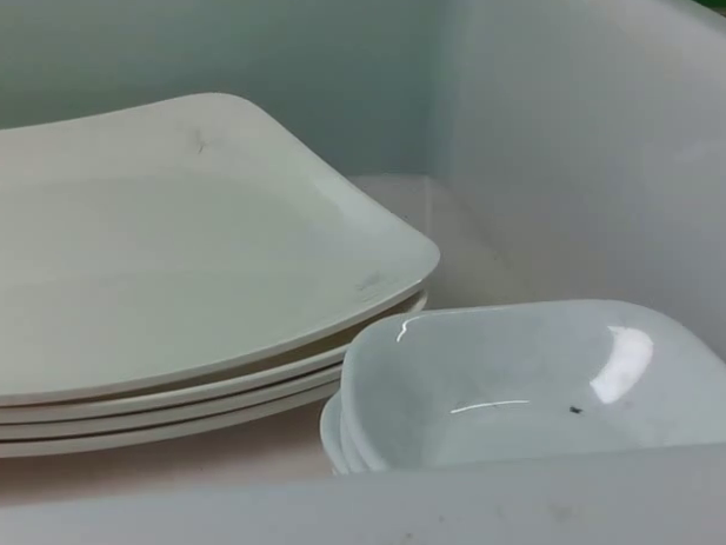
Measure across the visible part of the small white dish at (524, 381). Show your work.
Real size ≈ 12.2 cm
Edges: (342, 397), (725, 364)
Apparent size = sqrt((725 - 342)^2 + (397 - 364)^2) = 384 px
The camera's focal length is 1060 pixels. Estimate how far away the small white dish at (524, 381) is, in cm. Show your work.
Distance from the camera = focal length * real size / apparent size = 1060 * 12.2 / 384 = 33.7 cm
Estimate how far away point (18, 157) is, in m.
0.53
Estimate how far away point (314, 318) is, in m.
0.40
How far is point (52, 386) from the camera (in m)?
0.34
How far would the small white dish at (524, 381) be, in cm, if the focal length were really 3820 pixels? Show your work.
Distance from the camera = focal length * real size / apparent size = 3820 * 12.2 / 384 = 121.4 cm
